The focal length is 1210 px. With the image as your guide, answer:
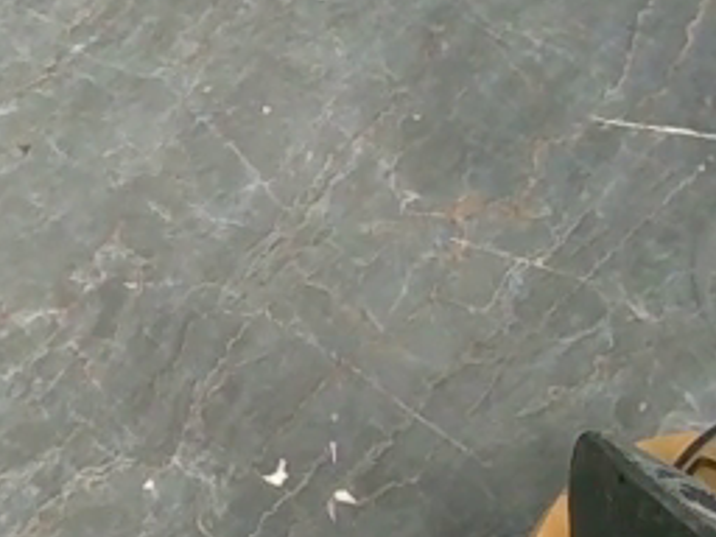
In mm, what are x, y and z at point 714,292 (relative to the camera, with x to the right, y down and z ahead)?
(141, 10, 502)

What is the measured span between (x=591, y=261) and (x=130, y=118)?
0.638 feet

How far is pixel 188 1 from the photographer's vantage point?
0.520 metres

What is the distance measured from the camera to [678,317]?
0.493 metres

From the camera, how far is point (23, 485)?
1.365ft

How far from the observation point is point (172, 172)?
1.581 feet

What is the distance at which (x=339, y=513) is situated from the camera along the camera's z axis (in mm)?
433

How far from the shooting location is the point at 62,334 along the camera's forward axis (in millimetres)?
443

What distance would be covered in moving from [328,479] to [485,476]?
58 mm

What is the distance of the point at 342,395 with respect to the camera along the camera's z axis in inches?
17.82

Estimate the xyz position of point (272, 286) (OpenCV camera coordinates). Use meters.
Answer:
(-0.034, 0.007, 0.467)

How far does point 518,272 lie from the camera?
490 millimetres

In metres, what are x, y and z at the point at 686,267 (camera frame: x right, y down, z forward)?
(0.131, 0.000, 0.505)

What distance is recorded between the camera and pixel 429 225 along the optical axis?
1.613 feet

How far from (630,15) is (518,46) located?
57mm

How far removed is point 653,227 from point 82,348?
23.6 cm

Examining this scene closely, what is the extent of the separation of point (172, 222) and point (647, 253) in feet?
0.630
